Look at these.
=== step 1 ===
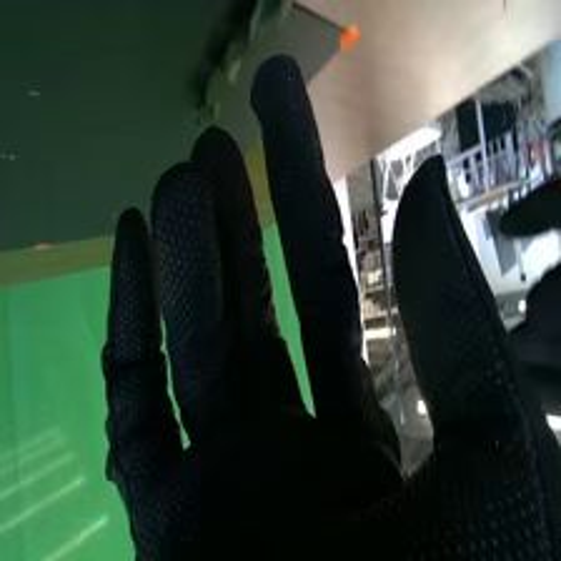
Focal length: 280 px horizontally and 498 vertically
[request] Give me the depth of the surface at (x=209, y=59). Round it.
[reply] Roughly 20 cm from the viewpoint.
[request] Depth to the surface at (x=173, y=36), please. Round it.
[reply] 18 cm or so.
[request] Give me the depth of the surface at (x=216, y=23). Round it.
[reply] Approximately 18 cm.
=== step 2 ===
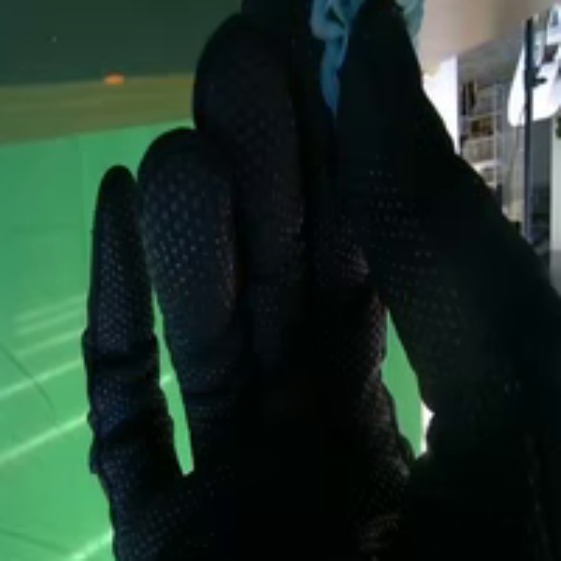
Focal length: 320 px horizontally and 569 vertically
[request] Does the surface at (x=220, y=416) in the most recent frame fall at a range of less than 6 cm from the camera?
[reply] No
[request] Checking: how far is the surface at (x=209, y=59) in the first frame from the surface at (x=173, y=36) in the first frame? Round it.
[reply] About 3 cm, straight-line.
